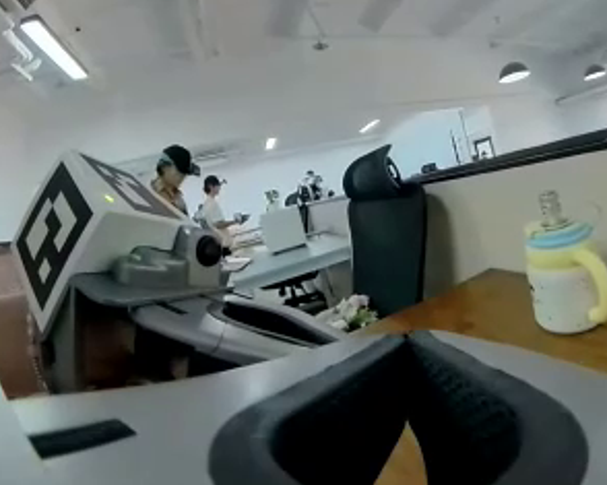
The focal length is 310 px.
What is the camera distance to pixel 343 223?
7.030 ft

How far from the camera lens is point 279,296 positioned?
333.4 cm

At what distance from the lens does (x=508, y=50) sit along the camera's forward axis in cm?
395.0

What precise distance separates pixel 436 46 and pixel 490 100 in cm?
131.2

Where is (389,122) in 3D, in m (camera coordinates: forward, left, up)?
(4.600, -1.299, 1.904)

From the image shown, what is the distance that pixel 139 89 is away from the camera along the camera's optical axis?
4000 millimetres

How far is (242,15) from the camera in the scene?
335.5 cm

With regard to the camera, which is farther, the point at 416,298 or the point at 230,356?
the point at 416,298

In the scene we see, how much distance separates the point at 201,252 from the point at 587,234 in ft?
1.523

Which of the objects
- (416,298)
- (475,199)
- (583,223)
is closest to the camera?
(583,223)

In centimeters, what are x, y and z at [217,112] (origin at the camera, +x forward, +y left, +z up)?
(415.3, 123.5, 169.6)

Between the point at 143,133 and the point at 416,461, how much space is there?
15.667 ft

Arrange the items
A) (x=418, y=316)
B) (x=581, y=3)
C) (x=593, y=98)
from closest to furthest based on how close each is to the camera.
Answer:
(x=418, y=316) → (x=581, y=3) → (x=593, y=98)

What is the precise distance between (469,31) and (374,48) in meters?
1.698

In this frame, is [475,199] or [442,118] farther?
[442,118]

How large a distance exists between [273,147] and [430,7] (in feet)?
10.287

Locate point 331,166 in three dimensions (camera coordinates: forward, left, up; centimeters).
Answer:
(468.3, -39.1, 114.8)

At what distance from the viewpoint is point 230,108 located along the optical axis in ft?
13.631

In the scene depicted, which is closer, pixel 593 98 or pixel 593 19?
pixel 593 19

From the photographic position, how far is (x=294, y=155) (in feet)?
15.271

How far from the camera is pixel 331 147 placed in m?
4.636

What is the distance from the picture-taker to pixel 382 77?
412.6 cm

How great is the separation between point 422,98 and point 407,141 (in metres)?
0.765
